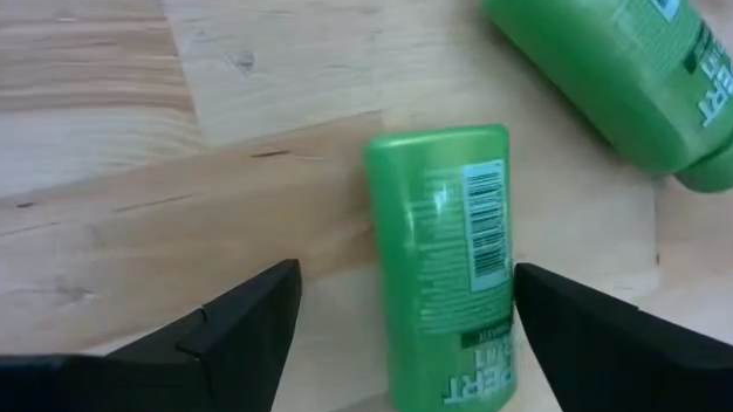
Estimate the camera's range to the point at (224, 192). approximately 10.3 centimeters
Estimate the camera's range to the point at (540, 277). approximately 9.3 centimeters
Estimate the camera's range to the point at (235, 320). approximately 7.1 centimeters
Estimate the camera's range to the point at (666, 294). approximately 14.1 centimeters
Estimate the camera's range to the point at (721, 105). approximately 10.1 centimeters
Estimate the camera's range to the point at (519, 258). approximately 12.5 centimeters
